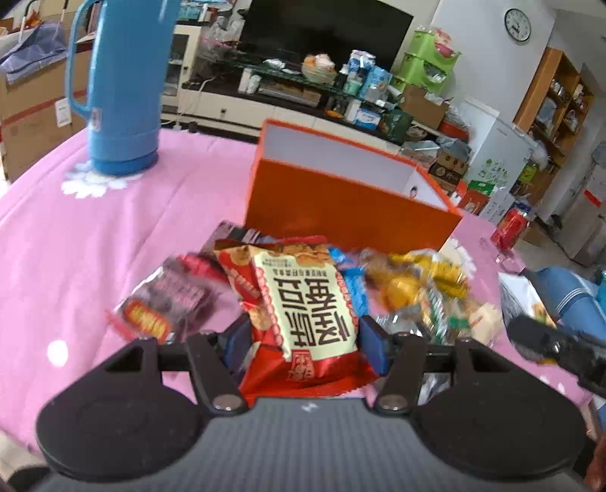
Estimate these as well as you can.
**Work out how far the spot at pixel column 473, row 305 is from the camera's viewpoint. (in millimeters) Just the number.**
318

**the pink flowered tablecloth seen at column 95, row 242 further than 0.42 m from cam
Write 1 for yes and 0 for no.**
0

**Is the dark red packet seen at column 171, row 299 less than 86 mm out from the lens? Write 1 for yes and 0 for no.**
0

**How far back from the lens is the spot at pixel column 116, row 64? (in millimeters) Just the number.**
244

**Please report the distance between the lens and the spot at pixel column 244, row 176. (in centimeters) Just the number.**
45

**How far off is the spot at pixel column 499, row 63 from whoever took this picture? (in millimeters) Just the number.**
1659

